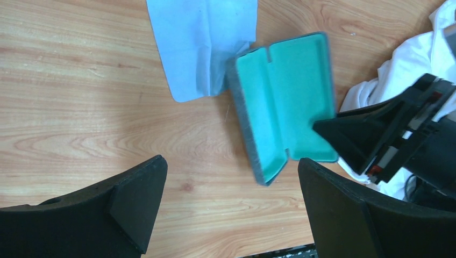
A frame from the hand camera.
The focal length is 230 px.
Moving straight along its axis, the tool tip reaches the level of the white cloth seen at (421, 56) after 25.8 centimeters.
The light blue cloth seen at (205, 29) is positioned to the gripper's left.
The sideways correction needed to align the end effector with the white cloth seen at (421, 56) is 30.6 centimeters to the right.
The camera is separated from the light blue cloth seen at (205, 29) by 25.9 centimeters.
